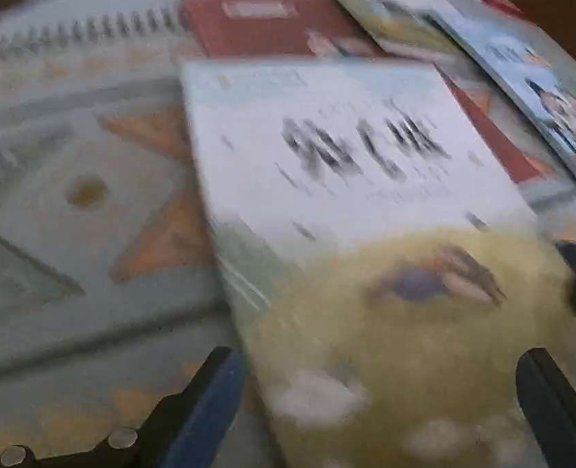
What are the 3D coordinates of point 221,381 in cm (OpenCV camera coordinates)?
(-1.7, 3.5, 9.8)

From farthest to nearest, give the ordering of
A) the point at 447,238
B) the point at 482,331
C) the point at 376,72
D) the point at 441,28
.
the point at 441,28
the point at 376,72
the point at 447,238
the point at 482,331

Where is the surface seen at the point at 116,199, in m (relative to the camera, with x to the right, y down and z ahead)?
(-0.070, -0.014, 0.162)

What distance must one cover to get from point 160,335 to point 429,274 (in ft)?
0.362

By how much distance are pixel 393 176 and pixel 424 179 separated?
1.8 centimetres

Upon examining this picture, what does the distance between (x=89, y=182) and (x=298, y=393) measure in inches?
4.67

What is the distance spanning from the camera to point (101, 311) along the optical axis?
0.137 metres

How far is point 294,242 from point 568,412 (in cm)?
11.7

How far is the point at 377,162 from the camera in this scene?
0.200 m

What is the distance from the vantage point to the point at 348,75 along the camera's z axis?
9.22 inches

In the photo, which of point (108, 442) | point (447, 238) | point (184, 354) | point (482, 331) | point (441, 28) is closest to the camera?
point (108, 442)

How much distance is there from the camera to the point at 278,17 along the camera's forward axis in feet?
0.900

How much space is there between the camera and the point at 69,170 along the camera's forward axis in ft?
0.542

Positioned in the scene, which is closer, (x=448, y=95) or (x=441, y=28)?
(x=448, y=95)

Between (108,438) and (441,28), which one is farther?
(441,28)

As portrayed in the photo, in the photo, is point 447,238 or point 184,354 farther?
point 447,238

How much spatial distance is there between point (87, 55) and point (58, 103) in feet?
0.154

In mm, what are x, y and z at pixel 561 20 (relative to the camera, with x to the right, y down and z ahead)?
(404, -340, 490)

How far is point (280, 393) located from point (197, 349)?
32 millimetres

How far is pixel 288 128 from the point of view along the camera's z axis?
0.198m

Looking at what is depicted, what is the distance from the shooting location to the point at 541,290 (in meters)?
0.176

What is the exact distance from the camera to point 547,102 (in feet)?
0.999

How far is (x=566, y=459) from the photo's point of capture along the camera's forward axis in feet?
0.207
